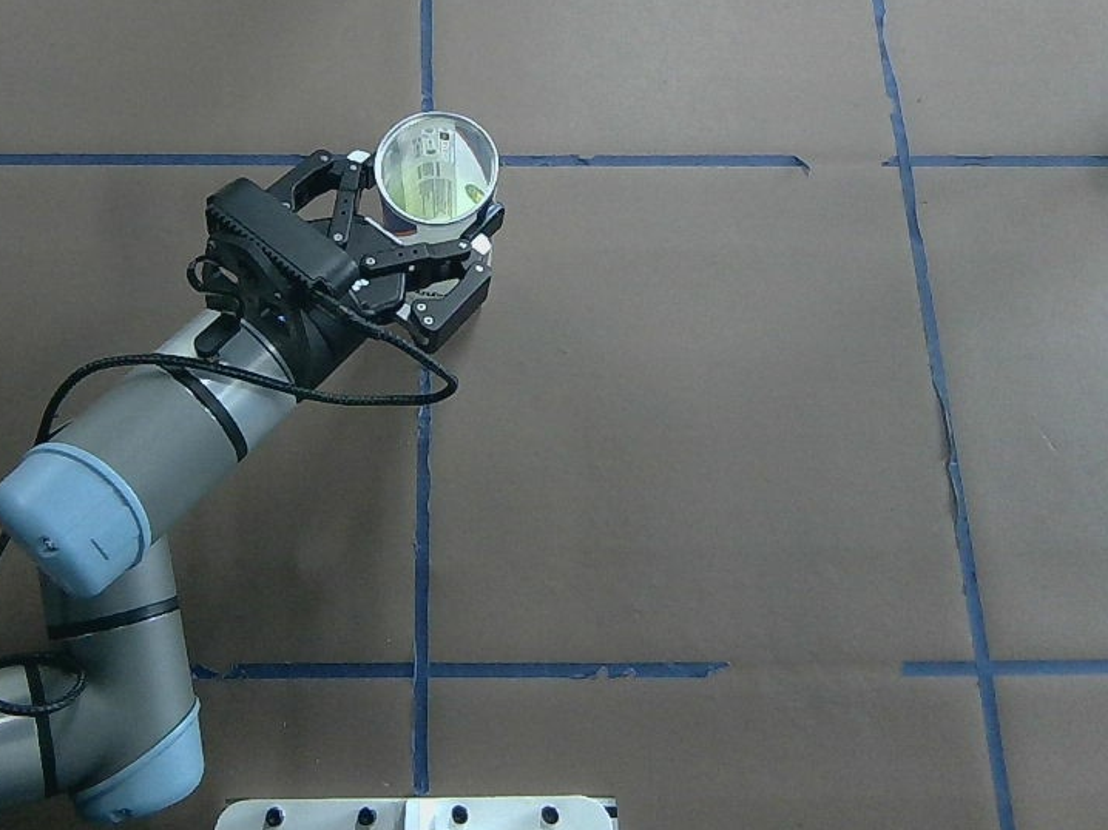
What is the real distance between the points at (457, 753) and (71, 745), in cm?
26.9
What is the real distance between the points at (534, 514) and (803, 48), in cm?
47.2
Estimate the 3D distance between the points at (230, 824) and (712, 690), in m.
0.338
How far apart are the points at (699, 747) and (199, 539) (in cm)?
38.0
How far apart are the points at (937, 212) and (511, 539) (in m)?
0.444
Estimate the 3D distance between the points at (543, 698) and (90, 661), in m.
0.314
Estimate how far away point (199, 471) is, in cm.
55.3
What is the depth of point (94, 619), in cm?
60.4
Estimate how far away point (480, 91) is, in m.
0.923
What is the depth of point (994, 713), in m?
0.748
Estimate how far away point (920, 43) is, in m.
0.939
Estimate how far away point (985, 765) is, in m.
0.737
